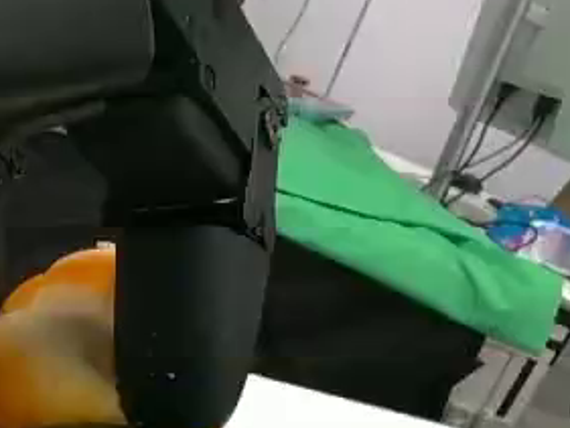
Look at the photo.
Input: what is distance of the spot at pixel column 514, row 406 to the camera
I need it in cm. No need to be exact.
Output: In this image, the depth of the spot at pixel column 514, row 406 is roughly 85 cm.
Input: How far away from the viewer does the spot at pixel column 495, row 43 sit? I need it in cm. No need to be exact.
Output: From where the picture was taken, the spot at pixel column 495, row 43 is about 138 cm away.
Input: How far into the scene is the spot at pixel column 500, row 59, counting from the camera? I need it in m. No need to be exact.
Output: The spot at pixel column 500, row 59 lies at roughly 1.34 m from the camera.
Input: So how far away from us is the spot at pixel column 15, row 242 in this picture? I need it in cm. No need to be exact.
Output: From the lens, the spot at pixel column 15, row 242 is about 65 cm away.
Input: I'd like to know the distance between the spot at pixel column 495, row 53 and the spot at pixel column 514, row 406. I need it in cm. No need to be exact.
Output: The direct distance between the spot at pixel column 495, row 53 and the spot at pixel column 514, row 406 works out to 69 cm.
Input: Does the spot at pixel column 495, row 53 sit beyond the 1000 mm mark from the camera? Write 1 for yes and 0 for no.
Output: 1
